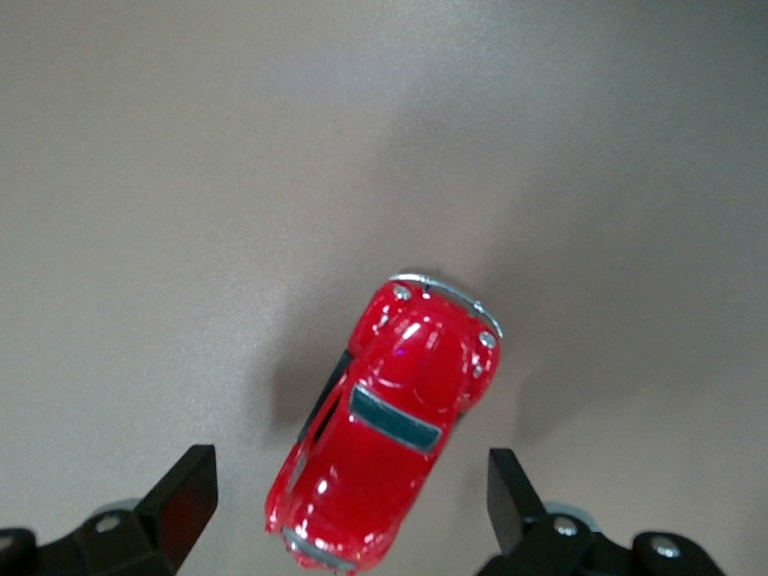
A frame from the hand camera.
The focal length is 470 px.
- What's the depth to the red beetle toy at 420,360?
- It's about 146 mm away.
- Is the red beetle toy at 420,360 left or right of the robot hand?
- Pretty sure it's right.
